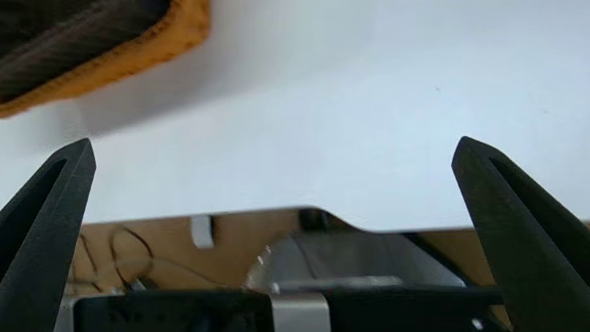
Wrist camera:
Q: Which is at less depth: the spot at pixel (538,17) or the spot at pixel (142,120)?
A: The spot at pixel (538,17).
Q: Which is nearer in depth, the stacked baskets at pixel (53,12) or the spot at pixel (498,25)?
A: The spot at pixel (498,25).
Q: Could you estimate how far the spot at pixel (145,72) is from the camera?
A: 22.2 inches.
